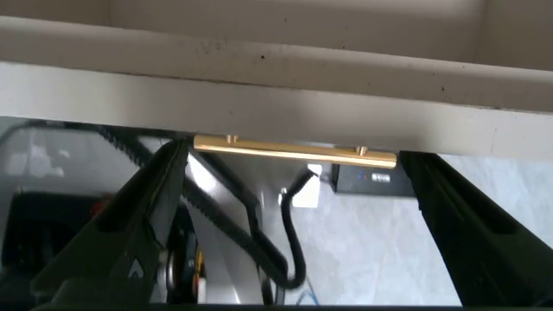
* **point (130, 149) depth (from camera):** 15.2 inches
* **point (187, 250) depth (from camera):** 17.6 inches
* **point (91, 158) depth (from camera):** 15.8 inches
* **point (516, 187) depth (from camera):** 28.6 inches
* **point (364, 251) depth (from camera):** 30.1 inches
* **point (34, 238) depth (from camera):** 17.7 inches
